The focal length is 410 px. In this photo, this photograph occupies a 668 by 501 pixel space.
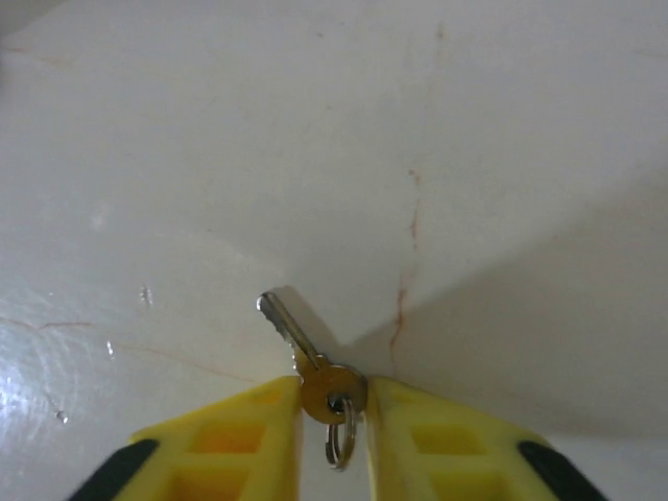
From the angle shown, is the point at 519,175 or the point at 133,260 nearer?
the point at 519,175

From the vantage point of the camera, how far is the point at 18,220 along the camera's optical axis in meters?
0.099

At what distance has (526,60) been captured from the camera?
0.068 metres

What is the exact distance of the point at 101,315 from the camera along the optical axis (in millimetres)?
101

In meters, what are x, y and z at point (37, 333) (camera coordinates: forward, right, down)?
(0.107, -0.078, 0.022)

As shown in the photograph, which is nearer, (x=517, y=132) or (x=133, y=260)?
(x=517, y=132)

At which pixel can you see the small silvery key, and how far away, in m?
(302, 350), 0.090 m

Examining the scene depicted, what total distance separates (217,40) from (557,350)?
90 millimetres

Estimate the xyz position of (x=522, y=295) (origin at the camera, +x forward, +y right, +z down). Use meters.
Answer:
(0.079, 0.037, 0.009)

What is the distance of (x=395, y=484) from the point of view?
56 mm

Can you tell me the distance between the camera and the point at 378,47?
7.3cm

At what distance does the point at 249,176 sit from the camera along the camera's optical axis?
84mm

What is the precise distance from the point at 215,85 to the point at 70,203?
46 mm

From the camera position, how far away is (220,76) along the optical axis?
0.261ft

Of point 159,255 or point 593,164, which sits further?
point 159,255

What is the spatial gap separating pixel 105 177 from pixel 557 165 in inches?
3.63

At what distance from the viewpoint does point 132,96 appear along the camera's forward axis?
84 millimetres

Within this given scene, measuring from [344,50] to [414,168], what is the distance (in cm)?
2.5
